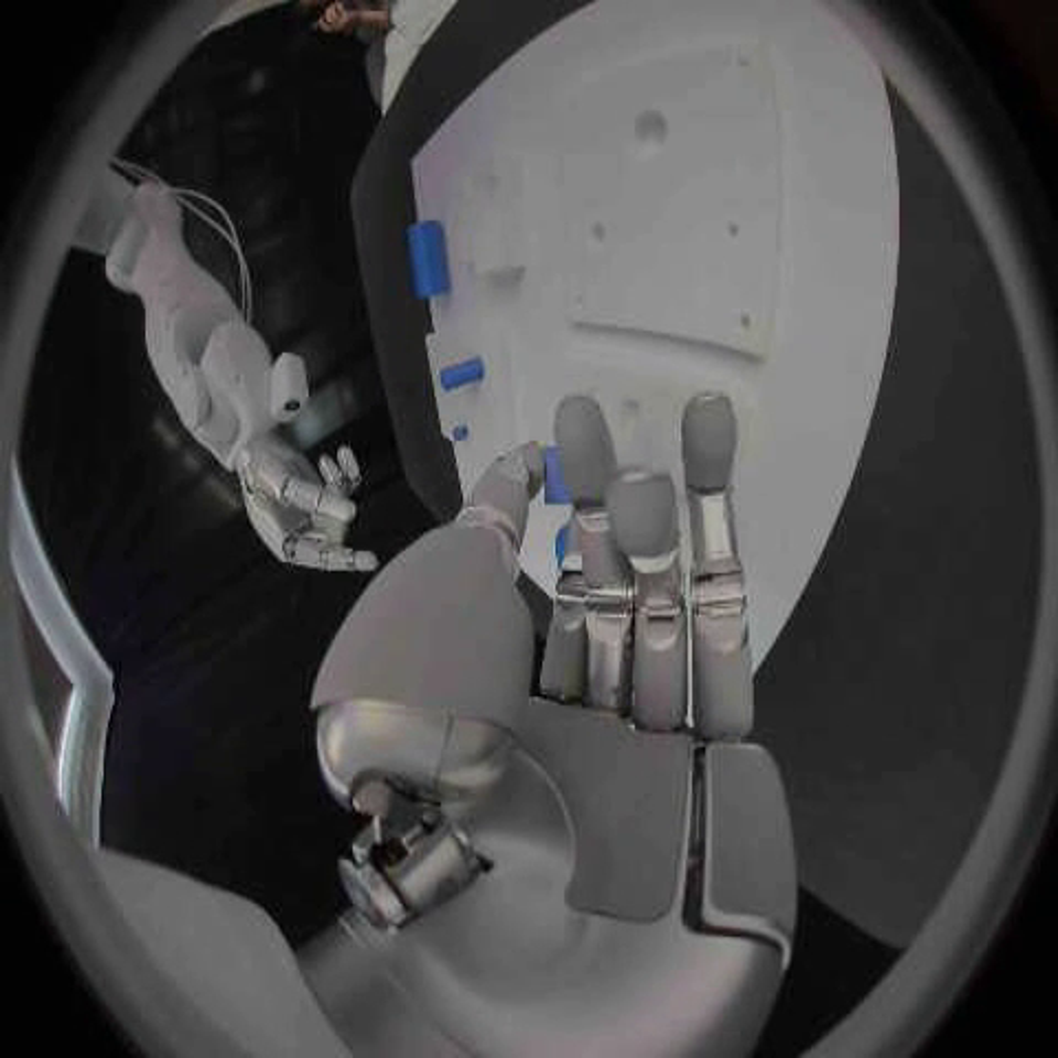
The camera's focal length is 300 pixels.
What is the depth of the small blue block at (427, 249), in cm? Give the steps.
Physical size: about 5.6 cm
Edges: (424, 223), (433, 296)
Apparent size = sqrt((433 - 424)^2 + (296 - 223)^2) = 74 px
Distance = focal length * physical size / apparent size = 300 * 5.6 / 74 = 22.7 cm
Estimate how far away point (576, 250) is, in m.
0.136
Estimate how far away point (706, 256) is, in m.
0.092
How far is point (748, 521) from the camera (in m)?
0.130
